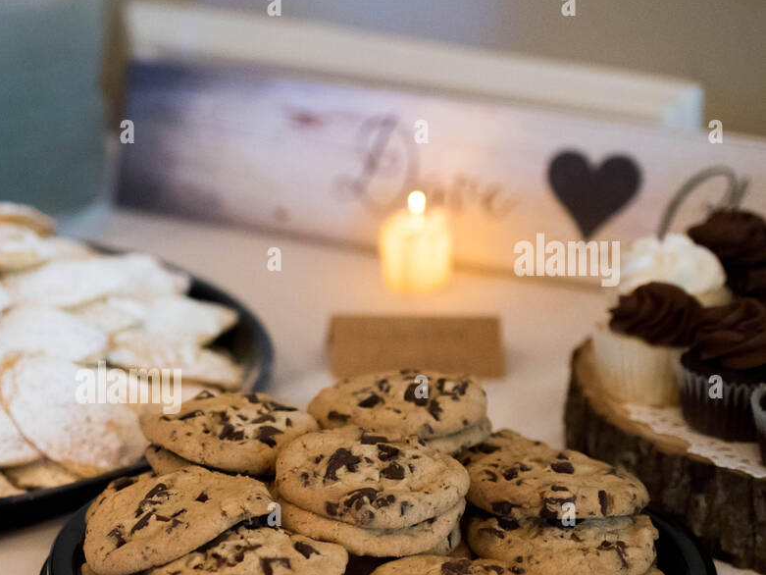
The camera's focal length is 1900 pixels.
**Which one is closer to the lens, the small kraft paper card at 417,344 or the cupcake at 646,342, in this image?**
cupcake

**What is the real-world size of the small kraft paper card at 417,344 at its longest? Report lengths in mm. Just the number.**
103

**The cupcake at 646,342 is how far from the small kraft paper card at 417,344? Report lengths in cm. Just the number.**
20.3

